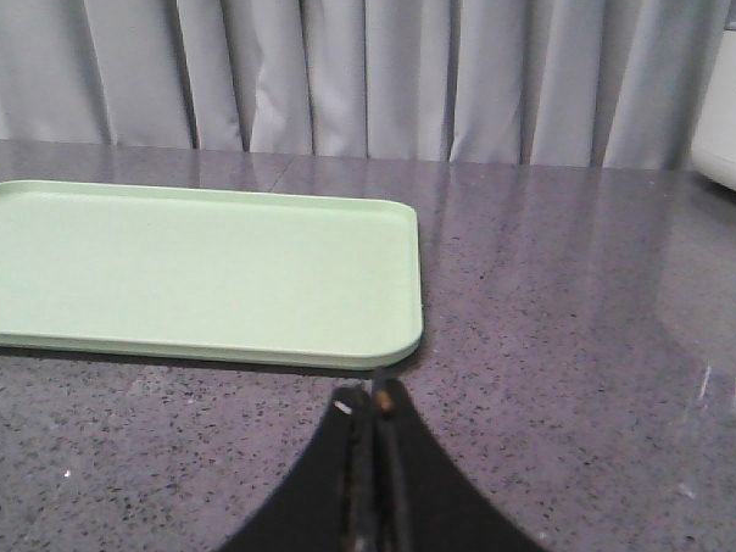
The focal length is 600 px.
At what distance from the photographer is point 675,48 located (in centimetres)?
68.5

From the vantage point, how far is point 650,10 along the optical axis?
65.2 cm

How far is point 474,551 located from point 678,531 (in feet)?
0.63

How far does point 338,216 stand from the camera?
0.52 m

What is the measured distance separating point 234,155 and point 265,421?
53.5cm

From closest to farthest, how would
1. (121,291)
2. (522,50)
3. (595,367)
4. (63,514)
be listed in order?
(63,514) < (595,367) < (121,291) < (522,50)

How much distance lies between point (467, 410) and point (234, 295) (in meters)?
0.17

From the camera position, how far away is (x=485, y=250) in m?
0.47

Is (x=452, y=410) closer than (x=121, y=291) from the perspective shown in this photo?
Yes

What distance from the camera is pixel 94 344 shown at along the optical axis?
0.980 feet

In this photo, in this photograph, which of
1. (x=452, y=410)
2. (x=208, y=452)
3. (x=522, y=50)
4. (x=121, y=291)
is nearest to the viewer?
(x=208, y=452)

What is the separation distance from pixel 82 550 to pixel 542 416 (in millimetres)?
191

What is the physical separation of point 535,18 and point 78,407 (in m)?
0.63

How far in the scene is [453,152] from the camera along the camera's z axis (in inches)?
29.55

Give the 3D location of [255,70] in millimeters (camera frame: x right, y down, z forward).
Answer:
(-138, -253, 733)

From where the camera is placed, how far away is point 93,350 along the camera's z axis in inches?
11.88

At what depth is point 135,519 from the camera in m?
0.21

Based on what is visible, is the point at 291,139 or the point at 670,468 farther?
the point at 291,139

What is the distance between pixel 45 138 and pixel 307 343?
624mm

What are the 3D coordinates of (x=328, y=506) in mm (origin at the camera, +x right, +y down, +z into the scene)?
(-5, 28, 74)

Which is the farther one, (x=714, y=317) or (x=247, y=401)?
(x=714, y=317)

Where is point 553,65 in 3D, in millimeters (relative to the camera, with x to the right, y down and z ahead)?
(214, -243, 696)

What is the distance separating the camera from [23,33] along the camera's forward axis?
0.71 metres
